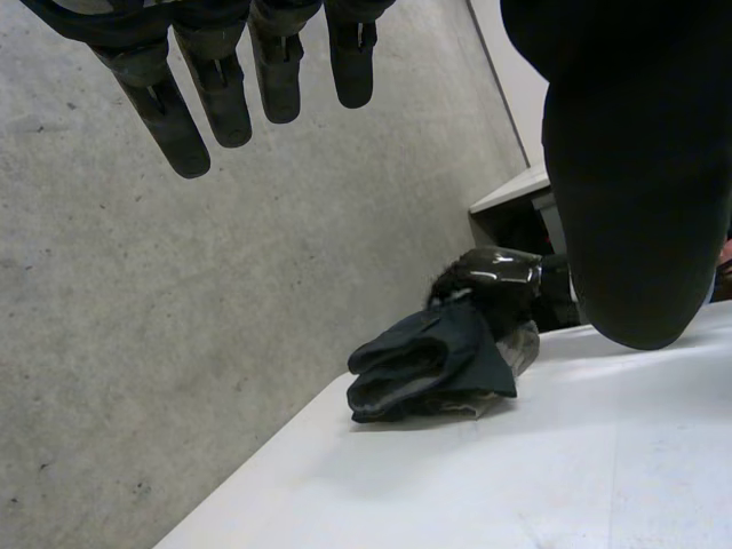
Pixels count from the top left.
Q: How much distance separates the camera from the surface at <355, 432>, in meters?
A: 0.644 m
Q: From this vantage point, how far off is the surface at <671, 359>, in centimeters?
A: 49.5 cm
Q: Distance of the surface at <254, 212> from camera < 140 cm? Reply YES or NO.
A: YES
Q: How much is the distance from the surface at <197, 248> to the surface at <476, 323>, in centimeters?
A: 47.2 cm
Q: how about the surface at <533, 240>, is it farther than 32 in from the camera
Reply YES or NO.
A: YES
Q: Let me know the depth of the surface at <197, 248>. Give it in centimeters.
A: 74.8 cm
